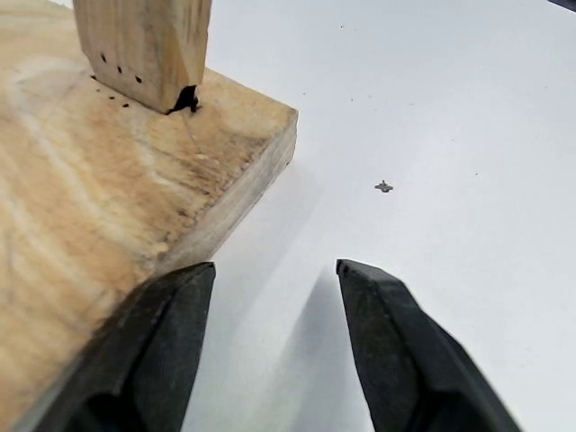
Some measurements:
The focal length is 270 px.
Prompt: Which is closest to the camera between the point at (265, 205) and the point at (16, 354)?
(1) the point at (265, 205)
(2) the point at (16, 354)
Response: 2

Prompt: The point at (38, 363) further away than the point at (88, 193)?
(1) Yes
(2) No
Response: 2

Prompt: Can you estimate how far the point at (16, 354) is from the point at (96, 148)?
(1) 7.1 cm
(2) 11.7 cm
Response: 1

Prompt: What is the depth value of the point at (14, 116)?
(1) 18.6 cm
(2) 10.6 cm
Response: 2

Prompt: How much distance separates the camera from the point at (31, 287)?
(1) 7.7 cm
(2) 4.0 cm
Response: 1

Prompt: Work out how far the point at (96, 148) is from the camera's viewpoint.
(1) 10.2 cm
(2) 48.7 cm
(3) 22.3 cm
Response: 1

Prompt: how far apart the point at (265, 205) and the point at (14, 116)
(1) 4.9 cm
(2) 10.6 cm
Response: 2

